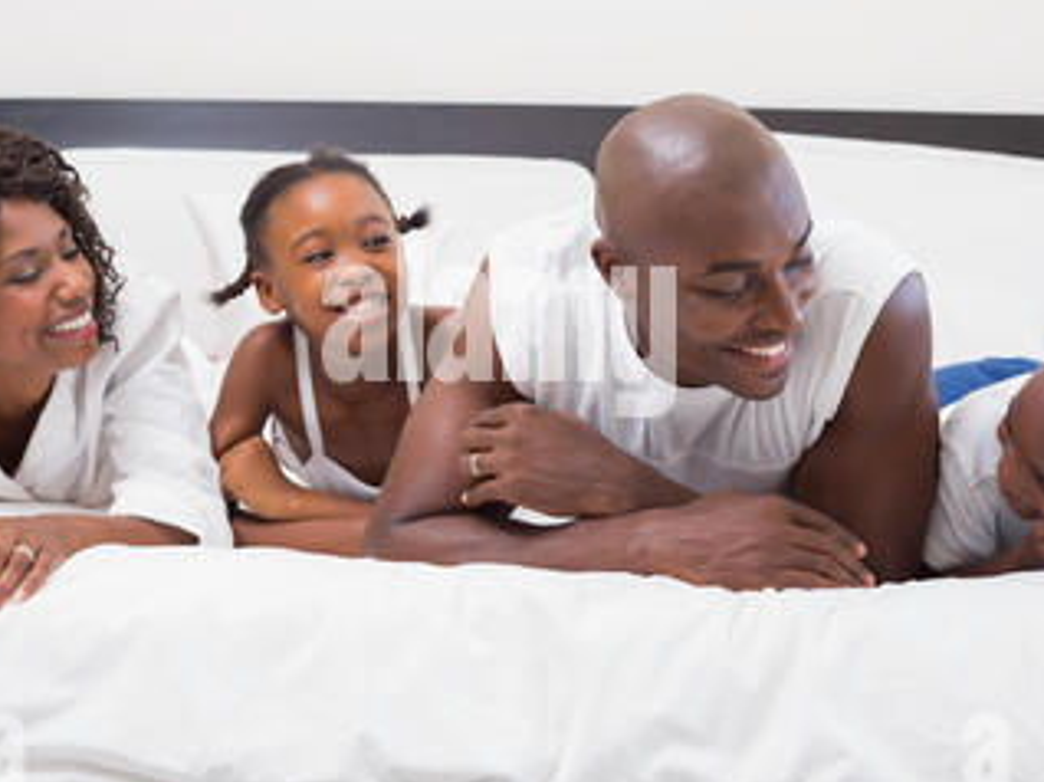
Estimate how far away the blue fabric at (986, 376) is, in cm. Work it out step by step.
Edge pixels: (937, 403), (1039, 361)
Actual size ≈ 14.1 cm
Size in the image = √((1039 − 937)² + (403 − 361)²) = 110 px
Focal length ≈ 1310 px
Distance = focal length × actual size / size in the image = 1310 × 14.1 / 110 = 167.9 cm
